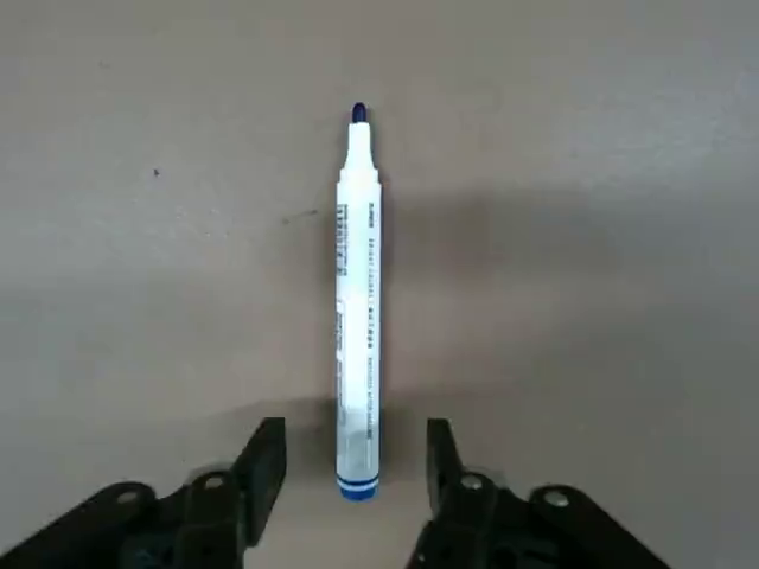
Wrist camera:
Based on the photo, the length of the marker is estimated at 0.138 m.
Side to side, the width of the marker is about 0.015 m.
